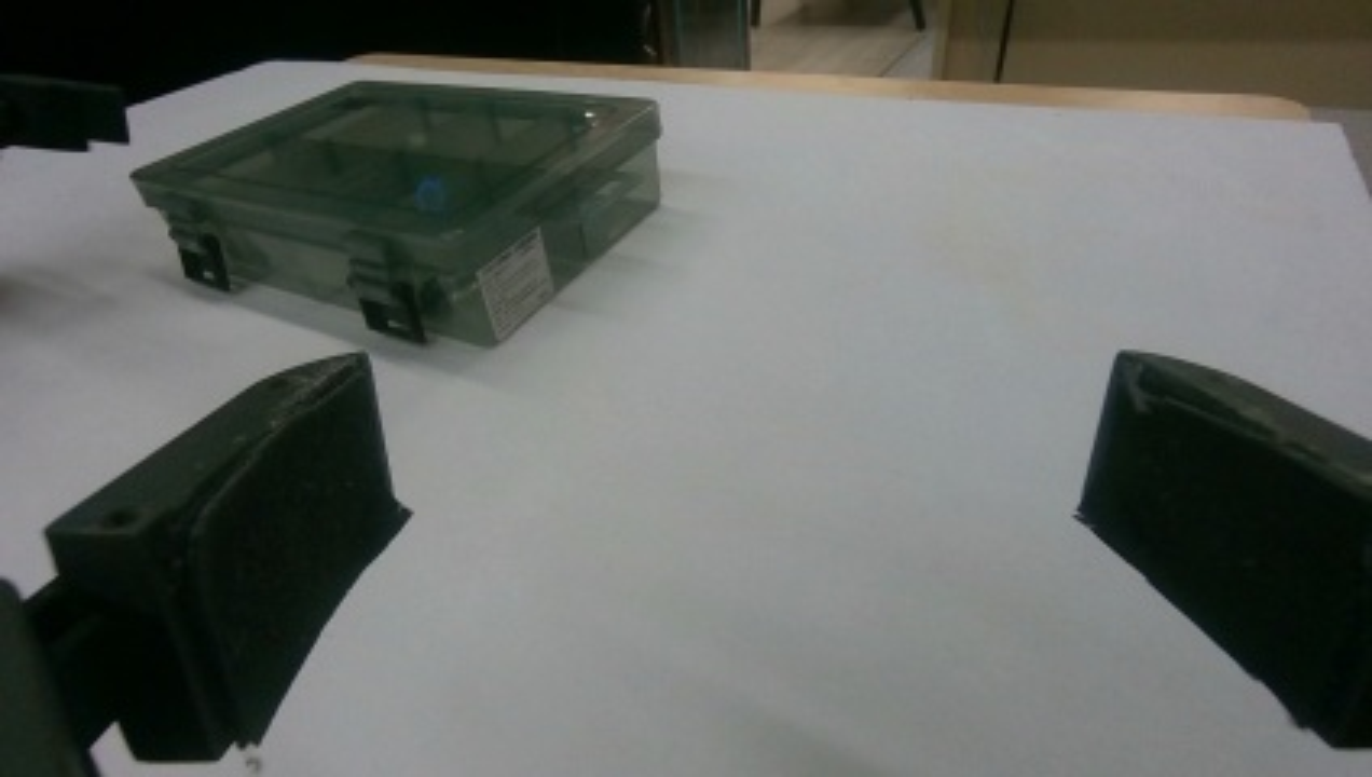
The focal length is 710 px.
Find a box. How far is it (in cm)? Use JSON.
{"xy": [415, 202], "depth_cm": 26.5}
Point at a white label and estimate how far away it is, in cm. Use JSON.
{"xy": [516, 276], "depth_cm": 25.6}
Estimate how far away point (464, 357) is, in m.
0.256
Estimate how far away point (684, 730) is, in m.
0.143
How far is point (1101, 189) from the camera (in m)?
0.302
